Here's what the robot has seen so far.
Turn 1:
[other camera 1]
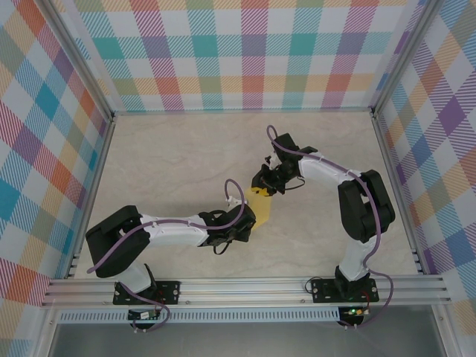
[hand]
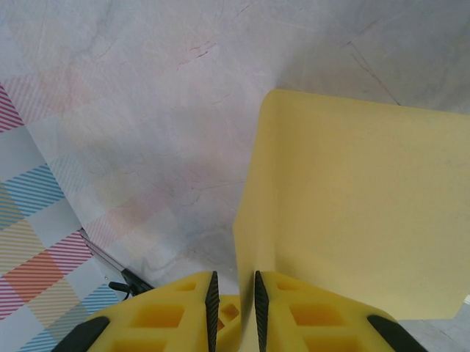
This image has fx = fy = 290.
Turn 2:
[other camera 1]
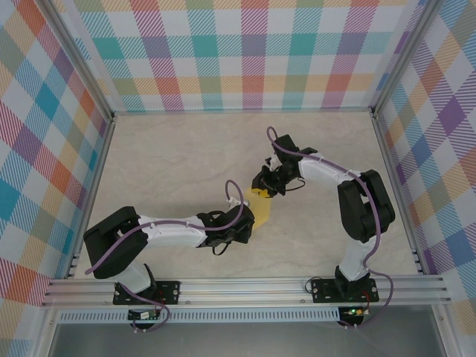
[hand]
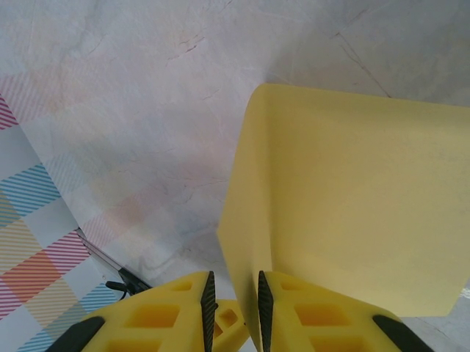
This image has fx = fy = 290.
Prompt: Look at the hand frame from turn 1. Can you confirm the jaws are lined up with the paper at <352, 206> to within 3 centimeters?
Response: nope

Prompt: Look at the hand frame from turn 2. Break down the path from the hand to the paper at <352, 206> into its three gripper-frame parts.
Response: right by 5.4 centimeters, up by 0.2 centimeters, forward by 4.5 centimeters

